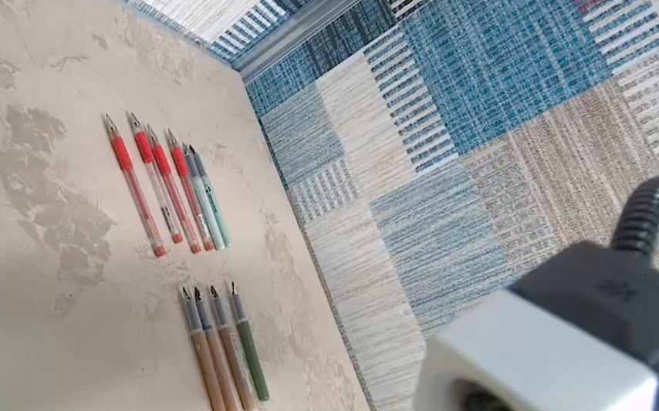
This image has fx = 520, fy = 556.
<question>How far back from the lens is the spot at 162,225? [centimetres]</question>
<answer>I'd say 49.5 cm.</answer>
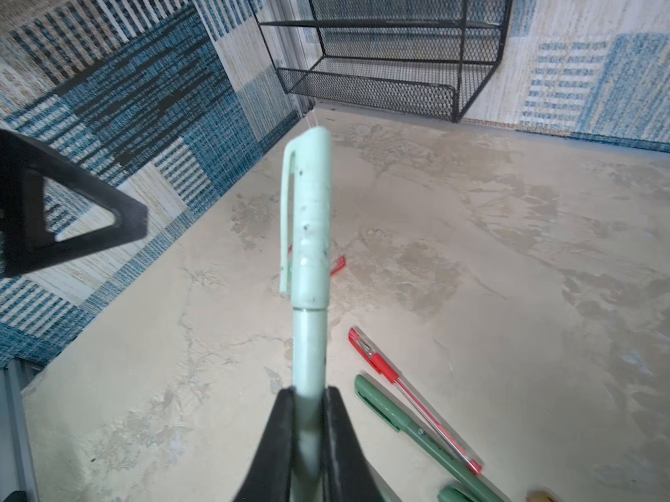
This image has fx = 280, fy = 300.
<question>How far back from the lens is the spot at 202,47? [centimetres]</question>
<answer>I'd say 47.6 cm.</answer>
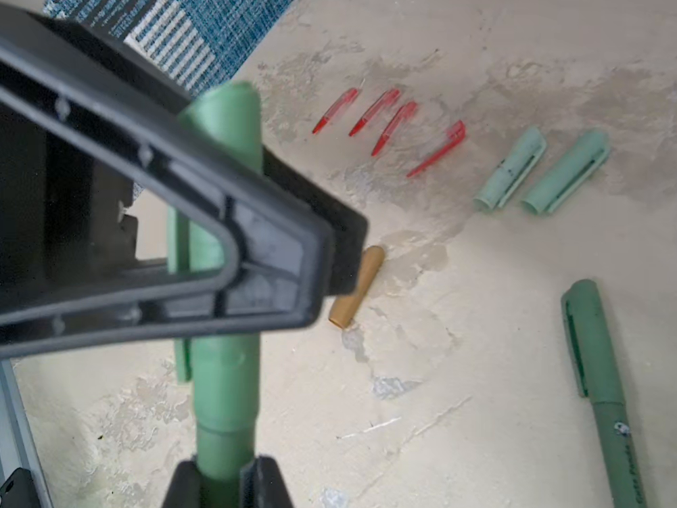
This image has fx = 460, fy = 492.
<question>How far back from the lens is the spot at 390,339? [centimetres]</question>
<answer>I'd say 30.9 cm.</answer>
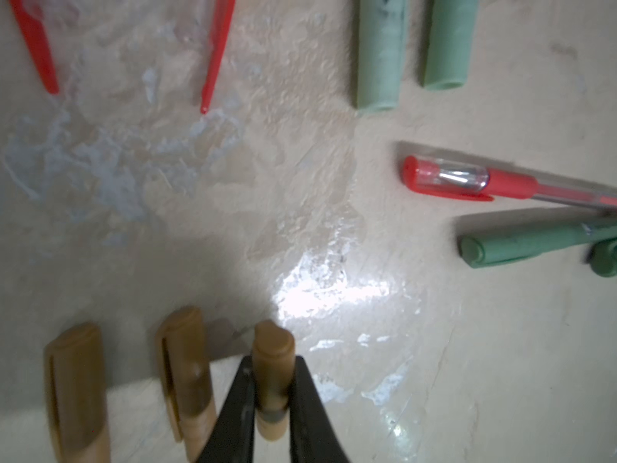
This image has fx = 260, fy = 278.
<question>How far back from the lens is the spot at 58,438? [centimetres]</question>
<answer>I'd say 7.8 cm.</answer>
